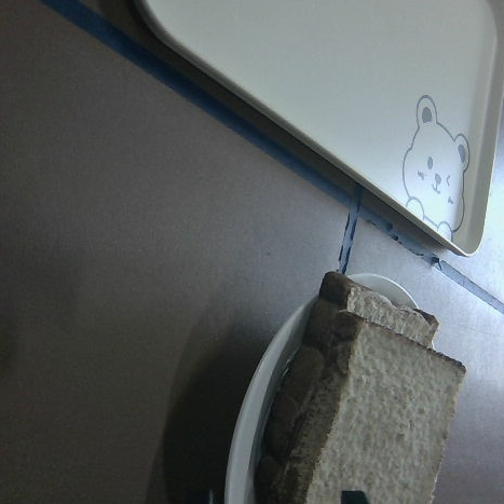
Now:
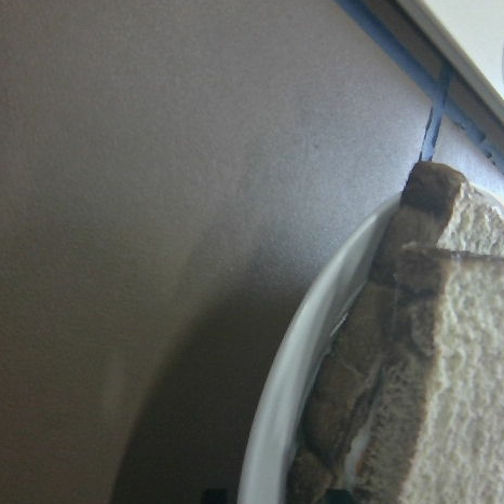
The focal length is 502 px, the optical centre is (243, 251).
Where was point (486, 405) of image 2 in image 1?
[374, 418]
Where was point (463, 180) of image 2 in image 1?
[352, 285]
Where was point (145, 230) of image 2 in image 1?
[164, 321]
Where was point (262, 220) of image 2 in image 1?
[234, 306]
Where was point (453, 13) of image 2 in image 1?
[362, 147]
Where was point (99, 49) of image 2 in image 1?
[137, 219]
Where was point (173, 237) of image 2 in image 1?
[180, 324]
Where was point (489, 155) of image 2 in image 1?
[396, 238]
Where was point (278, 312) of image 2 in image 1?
[247, 365]
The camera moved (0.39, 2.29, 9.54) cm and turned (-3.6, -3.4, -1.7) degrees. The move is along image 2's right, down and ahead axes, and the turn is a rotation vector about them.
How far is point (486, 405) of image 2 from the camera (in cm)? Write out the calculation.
In image 1: (374, 418)
Lens distortion: small
Corrected for the turn = (374, 418) rotated by (3.6, 3.4, 1.7) degrees = (399, 390)
Shift in x = 399 - 486 = -87 px
Pixels from centre = 399 - 243 = 156 px
Depth = (focal length * move right - pixels from centre * move ahead) / shift = (502 * 0.39 - 156 * 9.54) / (-87) = (195.78 - 1488.24) / (-87) = -1292.46 / (-87) = 14.9 cm
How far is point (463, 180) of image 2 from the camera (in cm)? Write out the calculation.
In image 1: (352, 285)
Lens distortion: small
Corrected for the turn = (352, 285) rotated by (3.6, 3.4, 1.7) degrees = (383, 257)
Shift in x = 383 - 463 = -80 px
Pixels from centre = 383 - 243 = 140 px
Depth = (focal length * move right - pixels from centre * move ahead) / shift = (502 * 0.39 - 140 * 9.54) / (-80) = (195.78 - 1335.6) / (-80) = -1139.82 / (-80) = 14.2 cm
